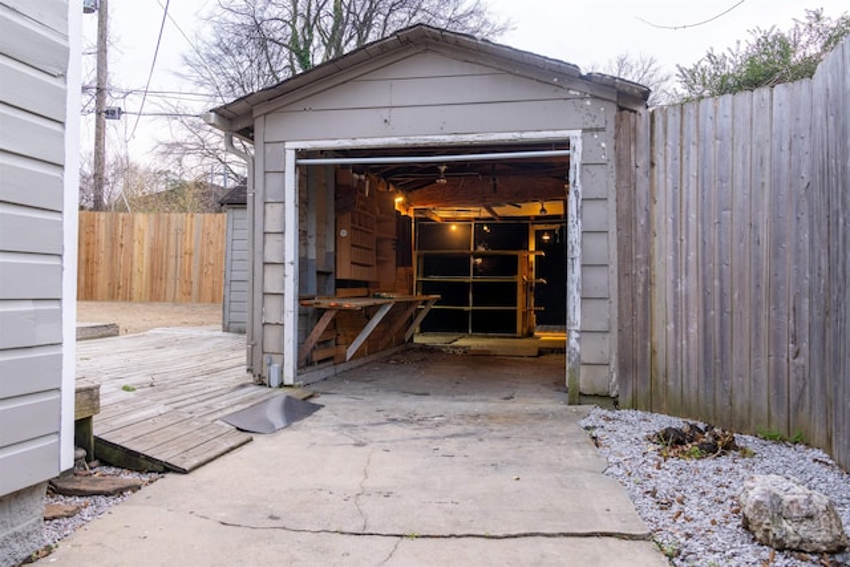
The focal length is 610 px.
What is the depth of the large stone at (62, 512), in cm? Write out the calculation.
Endpoints: (43, 511), (81, 510)
Actual span: about 16.2 cm
Apparent span = sqrt((81 - 43)^2 + (511 - 510)^2) = 38 px
Distance = focal length * actual span / apparent span = 610 * 16.2 / 38 = 260.1 cm
